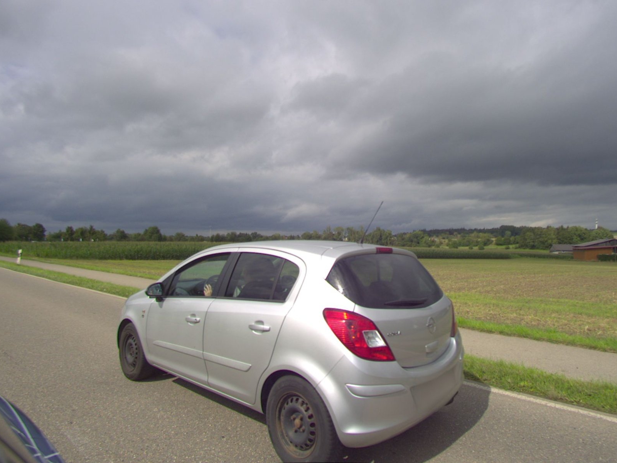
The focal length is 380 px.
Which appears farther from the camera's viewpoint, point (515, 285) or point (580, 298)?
point (515, 285)

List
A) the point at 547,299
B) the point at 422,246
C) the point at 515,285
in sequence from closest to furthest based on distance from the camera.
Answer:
the point at 422,246, the point at 547,299, the point at 515,285

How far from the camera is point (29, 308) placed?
28.5ft

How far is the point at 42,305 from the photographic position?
9.23m

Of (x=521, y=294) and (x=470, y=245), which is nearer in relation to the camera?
(x=470, y=245)

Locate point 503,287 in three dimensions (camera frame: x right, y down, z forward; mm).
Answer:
(13664, 3774, 26240)

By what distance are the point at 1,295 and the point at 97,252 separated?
48.5m

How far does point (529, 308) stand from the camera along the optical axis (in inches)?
593

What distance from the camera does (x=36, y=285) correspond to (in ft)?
45.2

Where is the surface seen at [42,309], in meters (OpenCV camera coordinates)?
(-5.71, 1.64, 8.59)

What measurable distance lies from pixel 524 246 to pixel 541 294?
24.5 meters

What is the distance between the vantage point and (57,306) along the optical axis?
29.5ft

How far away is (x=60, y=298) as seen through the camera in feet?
33.9

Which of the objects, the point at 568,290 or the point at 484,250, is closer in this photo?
the point at 484,250

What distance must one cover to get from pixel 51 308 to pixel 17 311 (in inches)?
23.0

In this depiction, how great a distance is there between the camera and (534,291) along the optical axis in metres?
23.5

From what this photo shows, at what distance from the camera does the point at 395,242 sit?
226 centimetres

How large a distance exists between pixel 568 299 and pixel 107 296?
21.7m

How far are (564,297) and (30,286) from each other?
955 inches

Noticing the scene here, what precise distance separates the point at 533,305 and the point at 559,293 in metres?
8.74

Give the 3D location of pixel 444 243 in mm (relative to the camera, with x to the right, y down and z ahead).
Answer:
(754, 64, 2083)

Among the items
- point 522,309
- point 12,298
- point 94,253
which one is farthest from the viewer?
point 94,253

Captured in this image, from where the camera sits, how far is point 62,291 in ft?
39.2
